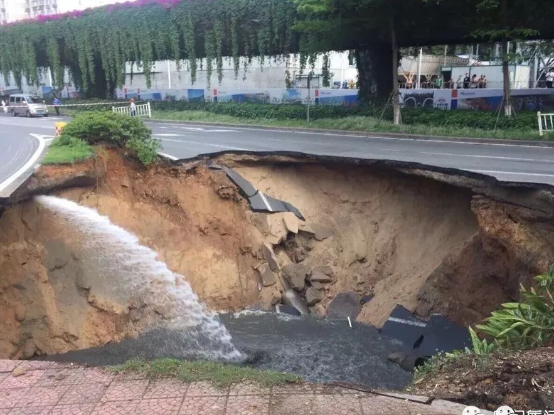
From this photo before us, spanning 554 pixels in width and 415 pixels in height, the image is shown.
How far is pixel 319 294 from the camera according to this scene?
39.3 feet

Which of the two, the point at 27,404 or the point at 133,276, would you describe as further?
the point at 133,276

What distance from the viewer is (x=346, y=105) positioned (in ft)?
83.6

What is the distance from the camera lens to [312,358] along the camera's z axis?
8630 mm

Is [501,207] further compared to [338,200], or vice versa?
[338,200]

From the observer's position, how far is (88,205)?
11.2m

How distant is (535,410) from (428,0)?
15.8 meters

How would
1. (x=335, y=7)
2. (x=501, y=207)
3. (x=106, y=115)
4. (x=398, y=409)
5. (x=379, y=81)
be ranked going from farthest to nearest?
(x=379, y=81) → (x=335, y=7) → (x=106, y=115) → (x=501, y=207) → (x=398, y=409)

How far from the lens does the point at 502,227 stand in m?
9.02

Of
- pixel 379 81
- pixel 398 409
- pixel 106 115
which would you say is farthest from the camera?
pixel 379 81

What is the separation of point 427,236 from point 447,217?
0.62 metres

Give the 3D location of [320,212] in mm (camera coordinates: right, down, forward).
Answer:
(1117, 122, 13249)

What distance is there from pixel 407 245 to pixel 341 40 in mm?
12387

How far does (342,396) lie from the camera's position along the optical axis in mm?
4240

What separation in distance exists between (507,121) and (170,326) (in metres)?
14.7

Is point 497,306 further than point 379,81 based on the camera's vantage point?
No

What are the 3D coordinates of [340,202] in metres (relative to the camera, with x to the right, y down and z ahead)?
(1.62, -0.12, 13.17)

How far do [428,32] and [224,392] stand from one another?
64.5ft

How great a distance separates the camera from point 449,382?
4.45 metres

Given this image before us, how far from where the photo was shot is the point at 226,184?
12.5 metres

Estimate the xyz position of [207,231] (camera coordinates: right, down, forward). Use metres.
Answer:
(-1.65, 0.58, 12.45)

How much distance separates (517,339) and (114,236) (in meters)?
7.76

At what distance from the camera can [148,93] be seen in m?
37.5
